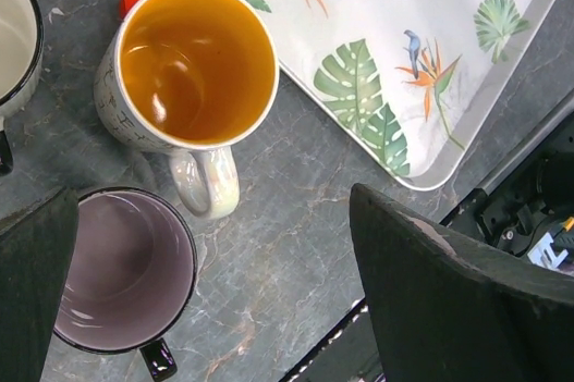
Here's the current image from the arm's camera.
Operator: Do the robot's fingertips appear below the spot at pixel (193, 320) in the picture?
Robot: no
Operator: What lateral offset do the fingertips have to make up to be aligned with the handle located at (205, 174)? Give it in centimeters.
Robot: left: 0.4
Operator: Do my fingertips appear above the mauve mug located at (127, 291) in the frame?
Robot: yes
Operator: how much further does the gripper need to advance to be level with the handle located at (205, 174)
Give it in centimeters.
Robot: 6.3
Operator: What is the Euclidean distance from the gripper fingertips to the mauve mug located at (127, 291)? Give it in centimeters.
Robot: 20.6
